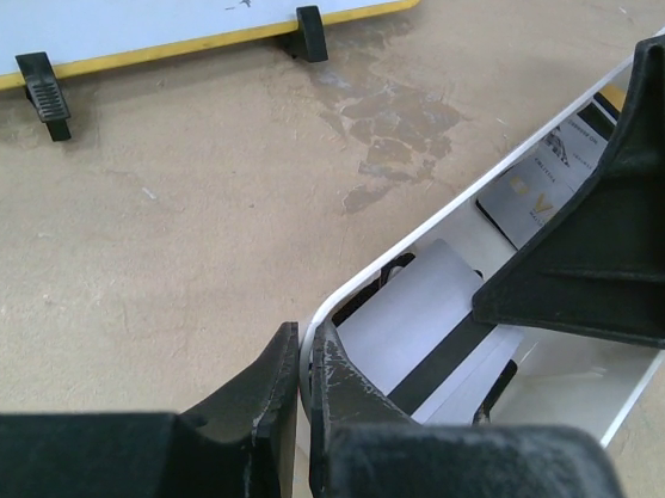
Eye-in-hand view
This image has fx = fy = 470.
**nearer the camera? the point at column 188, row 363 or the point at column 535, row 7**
The point at column 188, row 363

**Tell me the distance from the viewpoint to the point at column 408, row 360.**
Approximately 19.8 centimetres

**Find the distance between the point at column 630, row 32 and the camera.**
Approximately 39.7 centimetres

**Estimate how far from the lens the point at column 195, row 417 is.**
Approximately 7.4 centimetres

